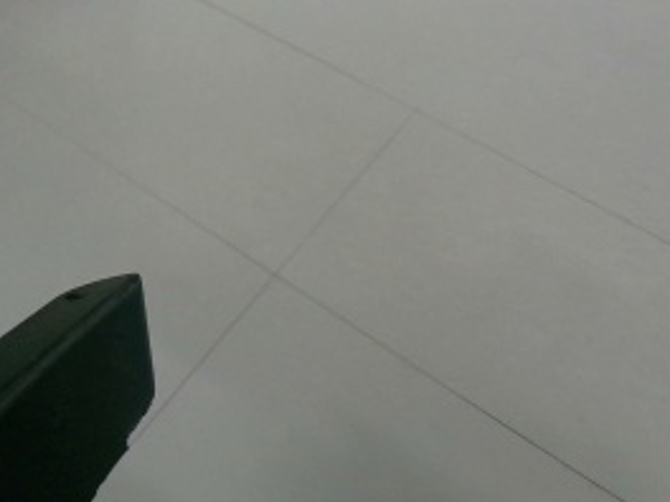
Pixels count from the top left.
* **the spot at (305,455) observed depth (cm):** 16.7
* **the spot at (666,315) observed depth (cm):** 18.4
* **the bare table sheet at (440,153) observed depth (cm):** 21.9
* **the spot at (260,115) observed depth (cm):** 23.1
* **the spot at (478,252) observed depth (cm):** 19.8
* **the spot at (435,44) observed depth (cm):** 24.8
